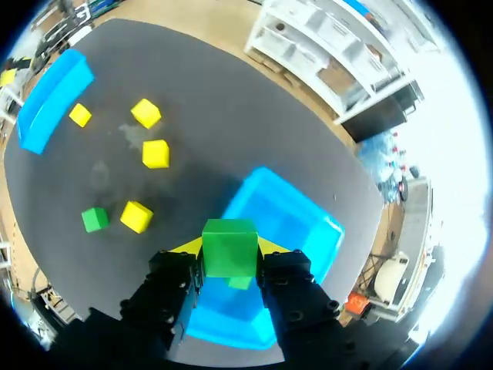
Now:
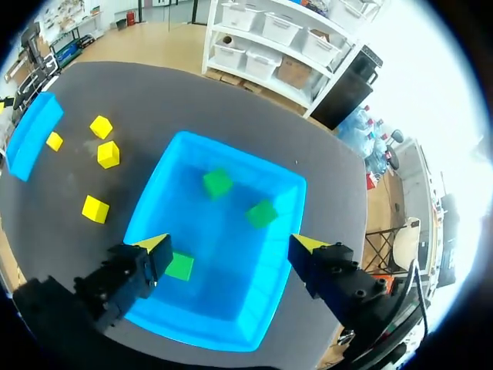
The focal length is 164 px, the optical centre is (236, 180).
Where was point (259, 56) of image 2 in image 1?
[308, 52]
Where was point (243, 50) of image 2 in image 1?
[294, 41]
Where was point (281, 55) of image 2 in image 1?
[329, 57]
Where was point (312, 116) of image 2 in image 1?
[343, 124]
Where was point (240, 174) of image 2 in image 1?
[295, 212]
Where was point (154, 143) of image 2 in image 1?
[211, 151]
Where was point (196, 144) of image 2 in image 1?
[271, 185]
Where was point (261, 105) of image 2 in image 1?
[319, 131]
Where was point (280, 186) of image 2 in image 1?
[322, 228]
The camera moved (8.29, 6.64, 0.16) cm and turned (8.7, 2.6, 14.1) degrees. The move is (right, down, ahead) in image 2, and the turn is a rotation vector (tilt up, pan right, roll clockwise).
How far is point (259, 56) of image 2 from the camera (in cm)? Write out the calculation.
Match in image 1: (308, 52)
Lens distortion: too large to triangulate
Depth ≈ 103.3 cm
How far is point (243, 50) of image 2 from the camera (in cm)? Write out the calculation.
Match in image 1: (294, 41)
Lens distortion: too large to triangulate
Depth ≈ 103.9 cm
